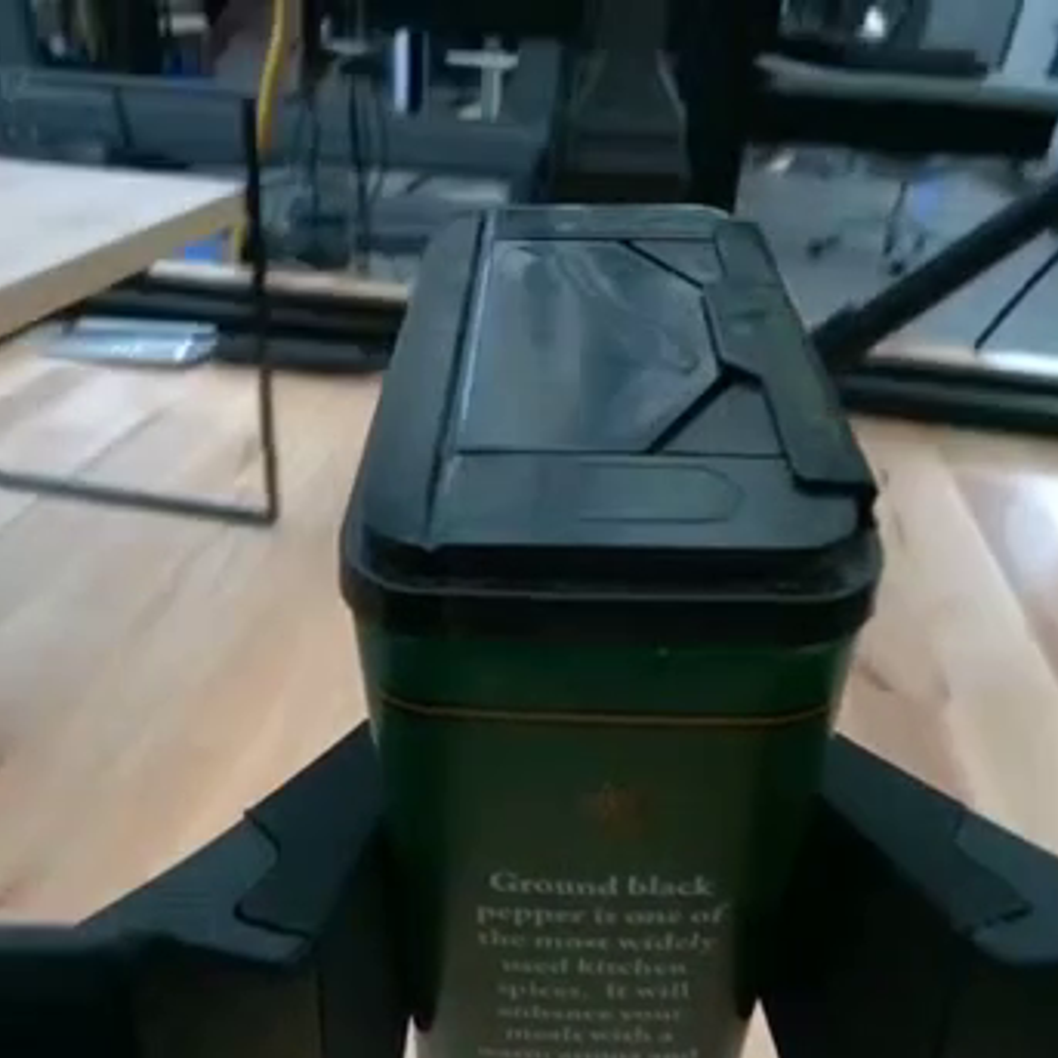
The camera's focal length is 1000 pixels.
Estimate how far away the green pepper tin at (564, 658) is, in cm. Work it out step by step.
True size ≈ 2.9 cm
Opposite edges: (362, 658), (846, 658)
Size in pixels = 846 - 362 = 484 px
Distance from the camera = focal length * true size / size in pixels = 1000 * 2.9 / 484 = 6.0 cm
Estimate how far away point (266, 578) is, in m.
0.42
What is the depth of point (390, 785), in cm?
6.8
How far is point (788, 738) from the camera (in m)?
0.06
